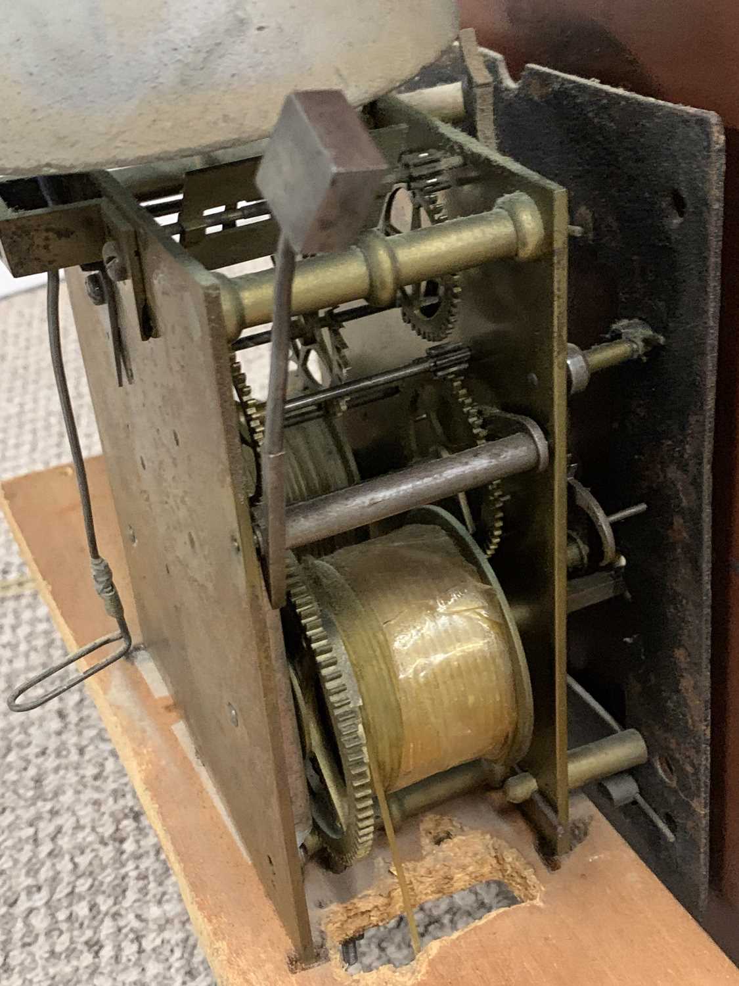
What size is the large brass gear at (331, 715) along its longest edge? The overall length of the large brass gear at (331, 715) works out to 6.4 centimetres.
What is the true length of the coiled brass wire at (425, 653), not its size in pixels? Based on the photo, the length of the coiled brass wire at (425, 653) is estimated at 5.0 centimetres.
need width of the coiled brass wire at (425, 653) The real width of the coiled brass wire at (425, 653) is roughly 3.4 centimetres.
